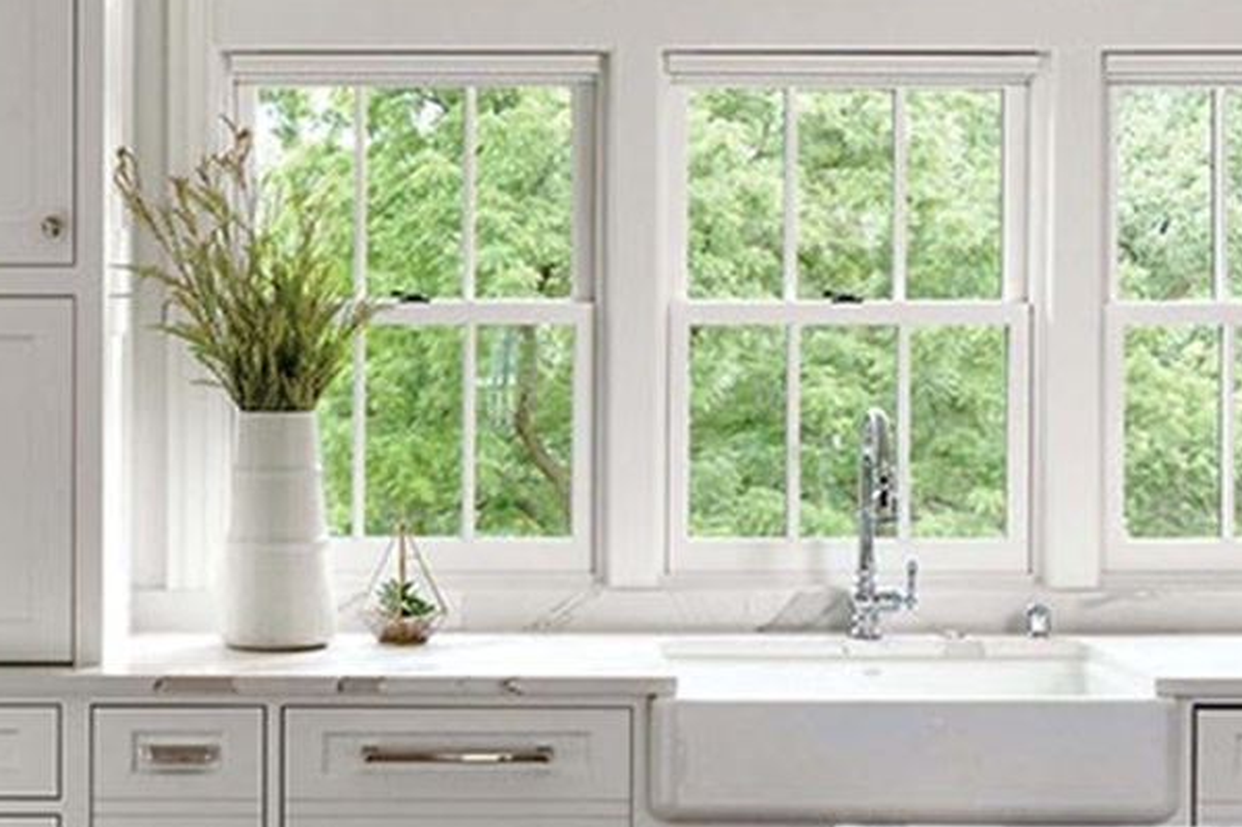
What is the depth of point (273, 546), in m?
5.871
